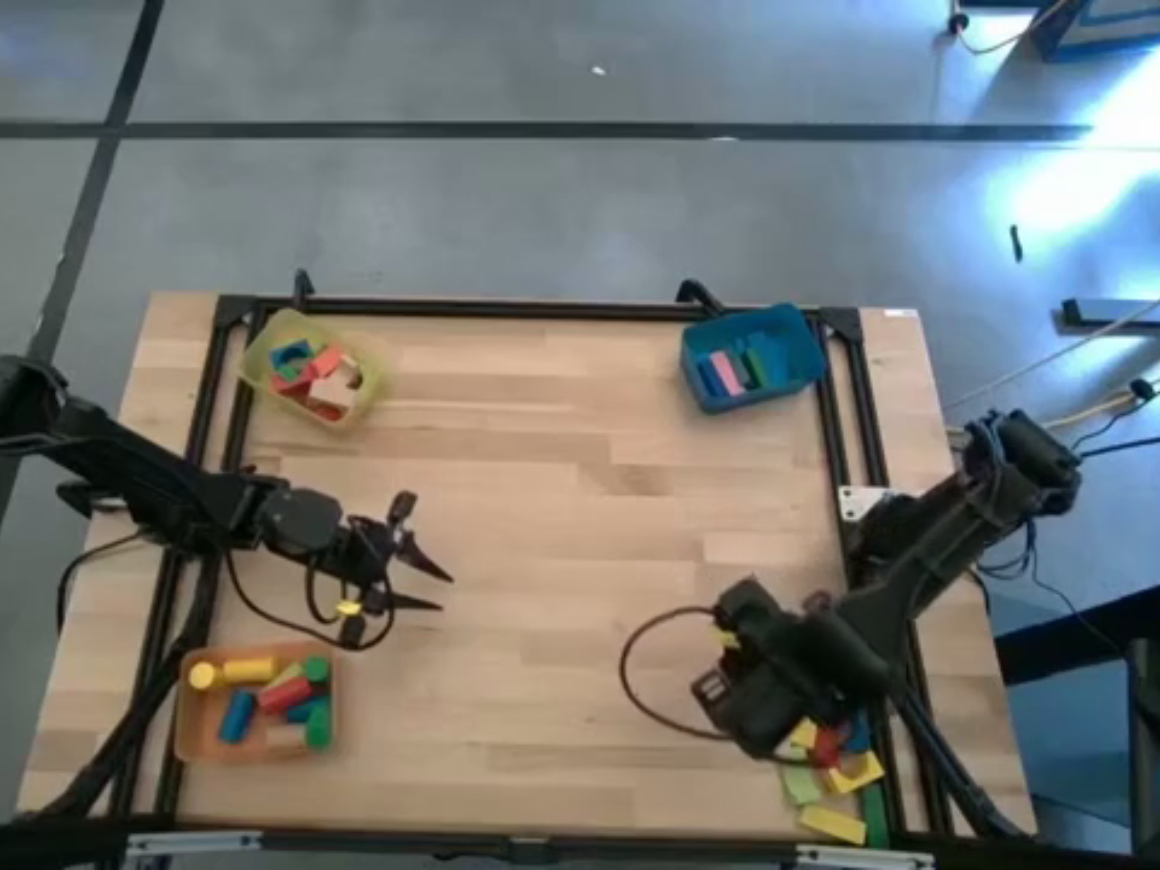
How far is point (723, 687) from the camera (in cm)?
77.1
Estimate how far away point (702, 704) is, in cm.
77.3
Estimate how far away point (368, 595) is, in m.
0.842
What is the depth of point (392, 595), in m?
0.849
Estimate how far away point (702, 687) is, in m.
0.772
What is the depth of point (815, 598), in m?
0.807
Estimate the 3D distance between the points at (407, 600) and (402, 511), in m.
0.100
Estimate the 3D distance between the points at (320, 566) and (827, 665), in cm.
51.8
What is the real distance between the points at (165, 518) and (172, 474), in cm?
14.2
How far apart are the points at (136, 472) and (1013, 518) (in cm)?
78.1
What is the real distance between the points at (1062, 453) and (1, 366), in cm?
95.7
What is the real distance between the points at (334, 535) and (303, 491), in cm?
8.8
